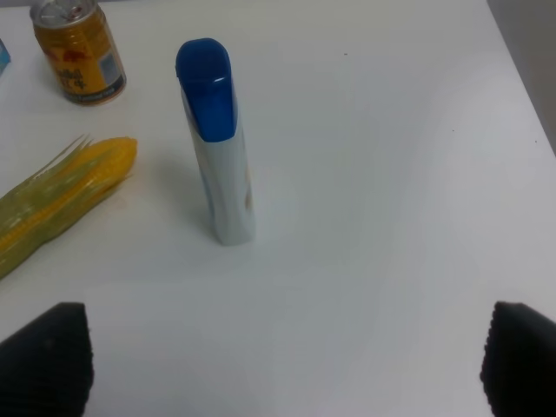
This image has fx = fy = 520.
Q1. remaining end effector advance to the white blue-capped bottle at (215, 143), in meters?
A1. The white blue-capped bottle at (215, 143): 0.220 meters.

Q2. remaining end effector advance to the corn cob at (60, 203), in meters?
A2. The corn cob at (60, 203): 0.293 meters.

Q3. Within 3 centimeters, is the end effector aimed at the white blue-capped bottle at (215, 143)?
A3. no

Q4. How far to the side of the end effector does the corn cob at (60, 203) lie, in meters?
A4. Looks like 0.176 meters left.

